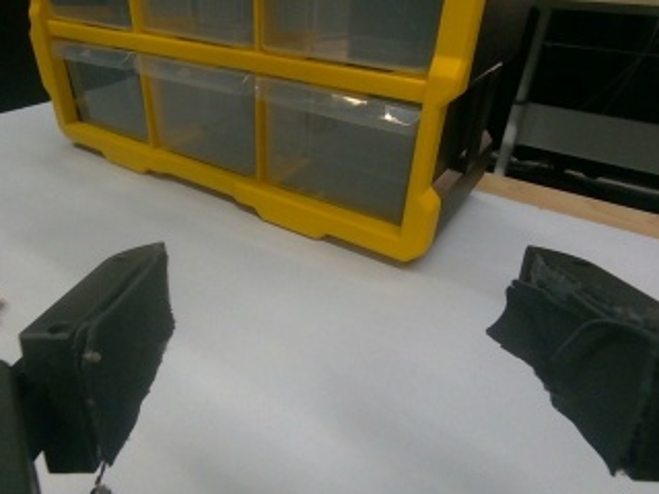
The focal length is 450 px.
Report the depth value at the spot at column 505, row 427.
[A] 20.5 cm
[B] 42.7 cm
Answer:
[A]
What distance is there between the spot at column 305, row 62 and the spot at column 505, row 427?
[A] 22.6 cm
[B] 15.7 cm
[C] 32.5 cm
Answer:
[A]
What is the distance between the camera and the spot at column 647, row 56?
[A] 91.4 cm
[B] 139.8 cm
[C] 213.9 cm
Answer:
[B]
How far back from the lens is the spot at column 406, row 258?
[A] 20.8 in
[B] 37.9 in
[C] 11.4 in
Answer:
[C]
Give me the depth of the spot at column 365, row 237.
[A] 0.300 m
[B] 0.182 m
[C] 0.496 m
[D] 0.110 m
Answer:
[A]
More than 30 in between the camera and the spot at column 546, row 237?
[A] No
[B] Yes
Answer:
[A]
